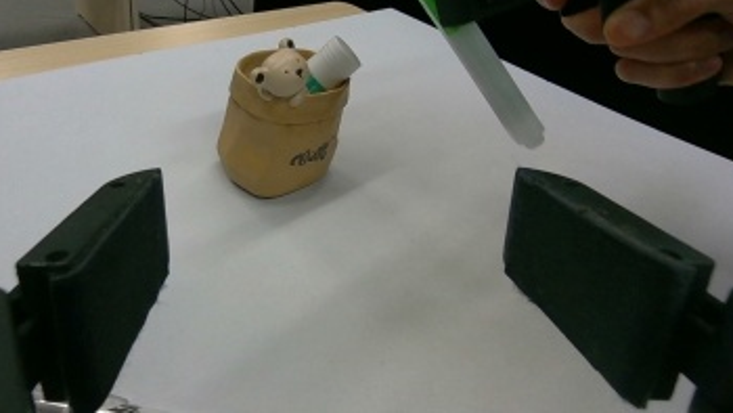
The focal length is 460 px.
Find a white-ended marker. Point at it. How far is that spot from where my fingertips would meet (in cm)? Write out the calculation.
Where the fingertips would meet: at (340, 192), depth ≈ 11.4 cm
White-ended marker: at (336, 63), depth ≈ 28.7 cm
Forward = object depth - fingertip depth = 28.7 - 11.4 = 17.3 cm
Right of the fingertips ≈ 1.2 cm
Down from the fingertips ≈ -6.9 cm
Distance = sqrt(forward^2 + right^2 + down^2) = sqrt(17.3^2 + 1.2^2 + (-6.9)^2) = 18.7 cm
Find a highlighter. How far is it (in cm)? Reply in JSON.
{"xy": [491, 82], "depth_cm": 21.9}
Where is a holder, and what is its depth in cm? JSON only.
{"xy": [283, 139], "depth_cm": 27.9}
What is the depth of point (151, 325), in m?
0.22
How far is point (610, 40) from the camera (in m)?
0.20
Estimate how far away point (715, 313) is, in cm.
6.9
